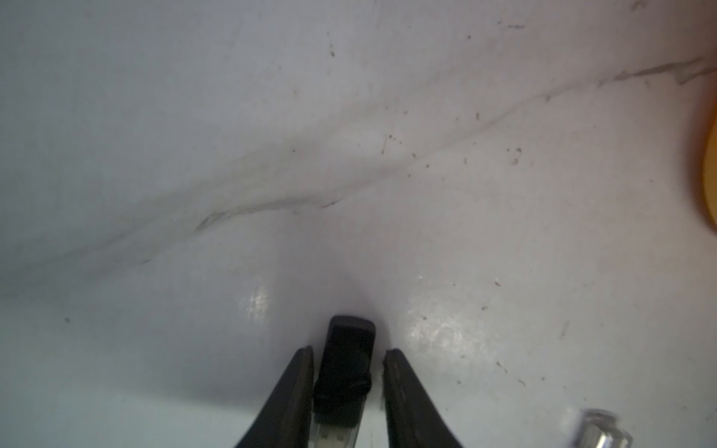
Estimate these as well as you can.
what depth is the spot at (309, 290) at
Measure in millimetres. 94 millimeters
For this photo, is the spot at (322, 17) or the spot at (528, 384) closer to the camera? the spot at (322, 17)
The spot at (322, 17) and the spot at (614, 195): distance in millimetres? 117 millimeters
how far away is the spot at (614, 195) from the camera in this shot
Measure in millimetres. 91 millimeters
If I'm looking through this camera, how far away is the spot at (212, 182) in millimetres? 85 millimeters
